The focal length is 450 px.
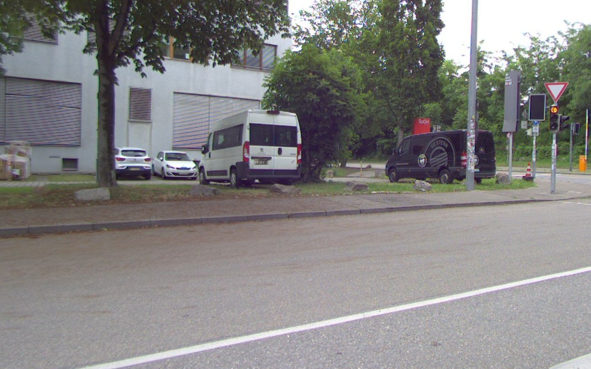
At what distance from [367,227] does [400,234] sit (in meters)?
0.86

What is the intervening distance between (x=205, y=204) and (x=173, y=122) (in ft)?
63.3

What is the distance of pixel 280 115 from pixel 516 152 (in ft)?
131

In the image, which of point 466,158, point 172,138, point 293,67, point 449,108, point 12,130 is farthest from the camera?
point 449,108

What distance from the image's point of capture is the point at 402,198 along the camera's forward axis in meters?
12.7

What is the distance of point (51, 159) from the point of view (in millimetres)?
26072

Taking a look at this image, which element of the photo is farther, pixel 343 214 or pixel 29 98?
pixel 29 98

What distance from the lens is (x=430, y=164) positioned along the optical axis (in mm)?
19778

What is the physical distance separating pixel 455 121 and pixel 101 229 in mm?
51088

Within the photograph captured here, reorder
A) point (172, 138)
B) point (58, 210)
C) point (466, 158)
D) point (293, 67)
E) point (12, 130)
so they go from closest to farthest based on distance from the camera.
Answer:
point (58, 210)
point (466, 158)
point (293, 67)
point (12, 130)
point (172, 138)

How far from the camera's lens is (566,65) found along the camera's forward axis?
4442 centimetres

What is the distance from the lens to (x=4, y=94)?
24966 millimetres

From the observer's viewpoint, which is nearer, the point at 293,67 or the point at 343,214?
the point at 343,214

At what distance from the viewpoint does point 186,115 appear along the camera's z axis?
29.2 m

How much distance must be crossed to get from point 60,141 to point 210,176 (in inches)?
507

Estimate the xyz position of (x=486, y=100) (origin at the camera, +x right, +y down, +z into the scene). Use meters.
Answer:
(23.59, -9.91, 53.76)

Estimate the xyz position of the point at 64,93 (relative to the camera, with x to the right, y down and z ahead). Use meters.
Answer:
(-12.79, -4.93, 26.18)

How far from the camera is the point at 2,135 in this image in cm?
2511

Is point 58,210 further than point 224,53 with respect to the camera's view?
No

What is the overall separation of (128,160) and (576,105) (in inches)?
1479

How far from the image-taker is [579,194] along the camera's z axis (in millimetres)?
15561

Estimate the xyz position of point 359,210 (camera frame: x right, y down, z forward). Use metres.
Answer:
(1.62, 0.61, 11.40)

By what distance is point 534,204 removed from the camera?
507 inches
